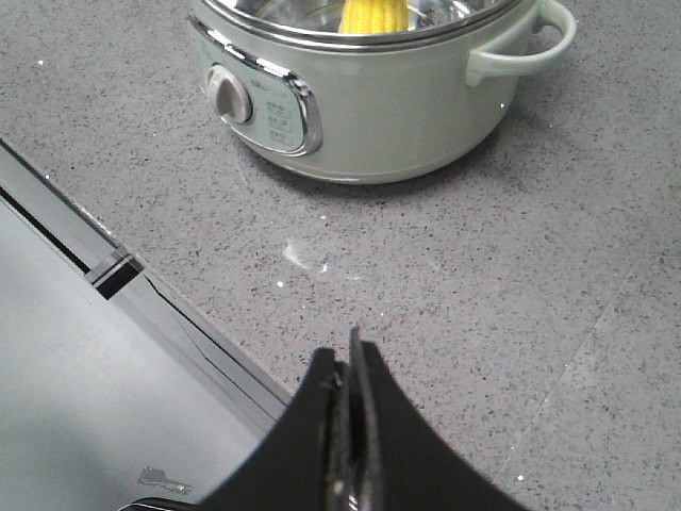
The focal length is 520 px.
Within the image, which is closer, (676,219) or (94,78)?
(676,219)

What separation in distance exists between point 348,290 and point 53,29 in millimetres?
413

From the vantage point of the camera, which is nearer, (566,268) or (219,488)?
(219,488)

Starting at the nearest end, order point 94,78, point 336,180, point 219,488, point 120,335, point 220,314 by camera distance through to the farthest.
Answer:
point 219,488 → point 220,314 → point 336,180 → point 94,78 → point 120,335

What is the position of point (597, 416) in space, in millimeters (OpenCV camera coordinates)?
(152, 101, 308)

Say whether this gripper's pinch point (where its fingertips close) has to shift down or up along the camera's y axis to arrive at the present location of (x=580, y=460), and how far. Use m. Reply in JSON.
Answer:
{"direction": "down", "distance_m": 0.090}

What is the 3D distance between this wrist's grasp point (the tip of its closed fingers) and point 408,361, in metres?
0.221

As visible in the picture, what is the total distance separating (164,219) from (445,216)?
210 mm

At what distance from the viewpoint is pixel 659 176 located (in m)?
0.401

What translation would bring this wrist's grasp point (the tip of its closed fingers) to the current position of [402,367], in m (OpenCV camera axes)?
(0.038, 0.046, 0.211)

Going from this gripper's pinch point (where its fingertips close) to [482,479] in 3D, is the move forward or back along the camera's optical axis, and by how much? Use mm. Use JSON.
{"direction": "back", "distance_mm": 49}

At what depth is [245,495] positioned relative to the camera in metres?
0.064

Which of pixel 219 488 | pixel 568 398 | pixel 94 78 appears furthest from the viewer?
pixel 94 78

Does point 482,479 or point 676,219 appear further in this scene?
point 676,219

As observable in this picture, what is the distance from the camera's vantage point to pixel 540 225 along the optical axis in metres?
0.381

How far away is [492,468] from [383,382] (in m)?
0.238

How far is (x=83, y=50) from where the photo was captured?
50.4 cm

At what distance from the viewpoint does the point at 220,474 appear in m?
1.030

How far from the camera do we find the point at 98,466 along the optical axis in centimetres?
104.1

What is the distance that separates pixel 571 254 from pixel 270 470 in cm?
34.4

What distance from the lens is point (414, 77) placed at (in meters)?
0.301

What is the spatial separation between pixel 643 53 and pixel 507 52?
0.248m

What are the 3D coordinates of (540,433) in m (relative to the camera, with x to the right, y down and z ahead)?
(0.117, 0.110, 0.304)

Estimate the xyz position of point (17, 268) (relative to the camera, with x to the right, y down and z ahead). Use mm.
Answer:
(-785, 63, 1299)

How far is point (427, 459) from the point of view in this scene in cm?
7.2

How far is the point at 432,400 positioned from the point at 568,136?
9.75 inches

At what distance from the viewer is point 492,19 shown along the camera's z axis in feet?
0.972
